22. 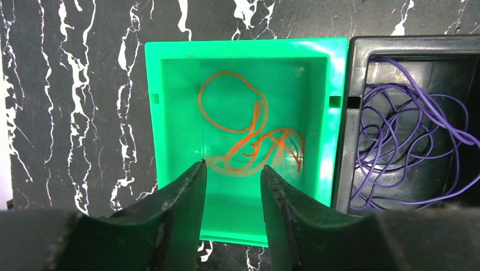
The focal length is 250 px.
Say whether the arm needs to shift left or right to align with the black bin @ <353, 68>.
right
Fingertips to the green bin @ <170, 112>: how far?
2.2 inches
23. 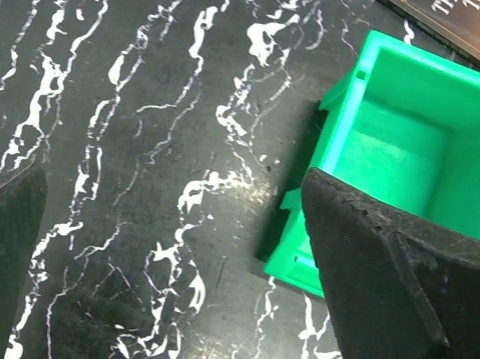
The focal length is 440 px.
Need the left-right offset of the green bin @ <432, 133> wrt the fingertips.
8.4 inches to the right
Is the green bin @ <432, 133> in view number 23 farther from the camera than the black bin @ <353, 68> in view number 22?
yep
